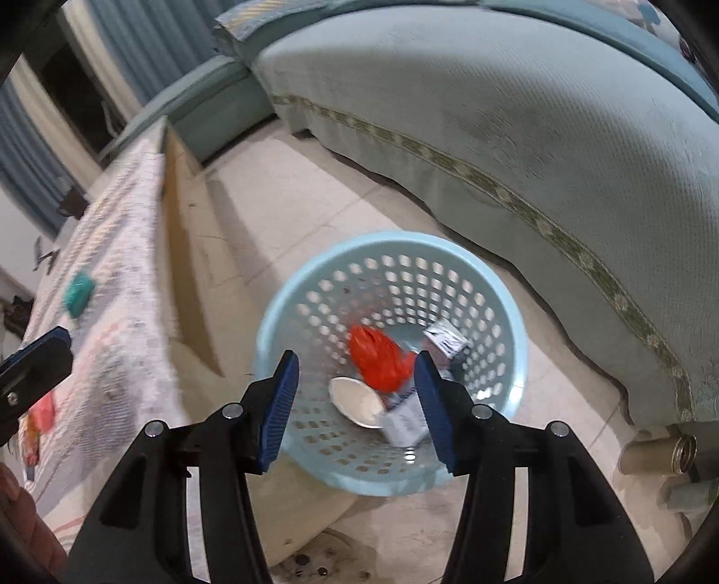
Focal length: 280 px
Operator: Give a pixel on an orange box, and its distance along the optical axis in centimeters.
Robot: Not in frame.
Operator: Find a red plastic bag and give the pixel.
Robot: (380, 355)
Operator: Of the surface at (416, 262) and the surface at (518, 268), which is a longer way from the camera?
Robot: surface at (518, 268)
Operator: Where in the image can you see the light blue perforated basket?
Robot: (503, 314)
